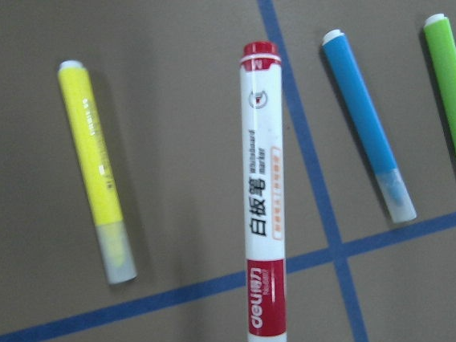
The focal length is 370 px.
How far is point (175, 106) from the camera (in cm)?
23.5
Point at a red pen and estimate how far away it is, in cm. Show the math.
Location: (261, 63)
Edges: (245, 214), (283, 213)
Apparent span = sqrt((283 - 245)^2 + (214 - 213)^2) = 38 px
Real span ≈ 1.4 cm
Distance = focal length * real span / apparent span = 370 * 1.4 / 38 = 13.6 cm
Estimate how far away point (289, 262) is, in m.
0.244
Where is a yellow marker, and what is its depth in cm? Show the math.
Location: (74, 75)
Edges: (69, 60), (123, 281)
Apparent span = sqrt((123 - 69)^2 + (281 - 60)^2) = 228 px
Real span ≈ 13.2 cm
Distance = focal length * real span / apparent span = 370 * 13.2 / 228 = 21.4 cm
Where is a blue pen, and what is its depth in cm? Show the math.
Location: (335, 44)
Edges: (330, 31), (406, 220)
Apparent span = sqrt((406 - 330)^2 + (220 - 31)^2) = 204 px
Real span ≈ 13.5 cm
Distance = focal length * real span / apparent span = 370 * 13.5 / 204 = 24.5 cm
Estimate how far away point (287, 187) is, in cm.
24.5
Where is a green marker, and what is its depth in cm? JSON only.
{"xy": [437, 28], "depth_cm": 25.1}
